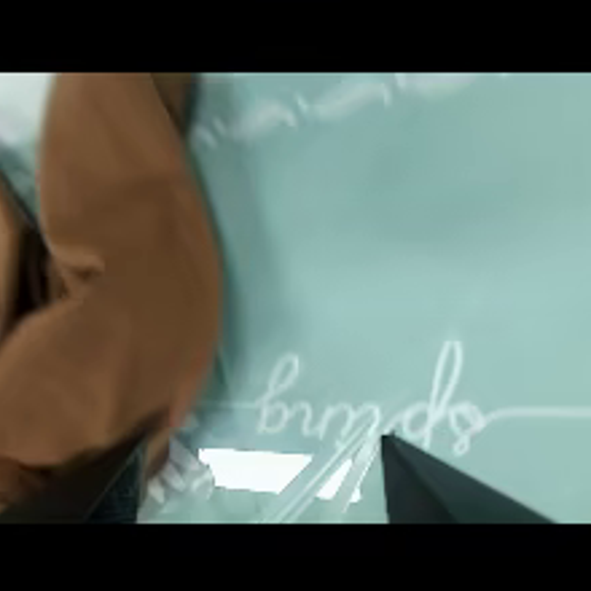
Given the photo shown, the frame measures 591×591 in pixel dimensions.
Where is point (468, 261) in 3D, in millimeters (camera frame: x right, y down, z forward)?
(57, -11, 206)

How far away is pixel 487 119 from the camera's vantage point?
0.190 m

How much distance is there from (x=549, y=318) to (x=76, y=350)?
17.6 centimetres

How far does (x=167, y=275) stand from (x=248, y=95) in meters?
0.075

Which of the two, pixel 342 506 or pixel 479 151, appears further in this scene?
pixel 342 506

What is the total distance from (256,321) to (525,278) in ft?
0.351

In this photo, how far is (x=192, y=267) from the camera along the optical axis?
248 mm

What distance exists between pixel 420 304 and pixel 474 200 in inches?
1.61

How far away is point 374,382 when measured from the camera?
24.0 cm

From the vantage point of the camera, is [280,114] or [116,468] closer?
[116,468]

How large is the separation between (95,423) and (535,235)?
182 mm

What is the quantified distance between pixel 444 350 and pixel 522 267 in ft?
0.131

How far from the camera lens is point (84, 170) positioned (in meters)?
0.232

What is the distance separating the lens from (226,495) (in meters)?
0.307

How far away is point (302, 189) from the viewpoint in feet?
0.743

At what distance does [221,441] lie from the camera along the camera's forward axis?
0.966 ft

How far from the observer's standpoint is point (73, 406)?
0.251m

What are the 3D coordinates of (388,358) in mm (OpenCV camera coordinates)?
(35, 24, 233)

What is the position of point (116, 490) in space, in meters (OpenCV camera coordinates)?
(-0.047, 0.052, 0.158)

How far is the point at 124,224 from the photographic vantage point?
0.783 ft
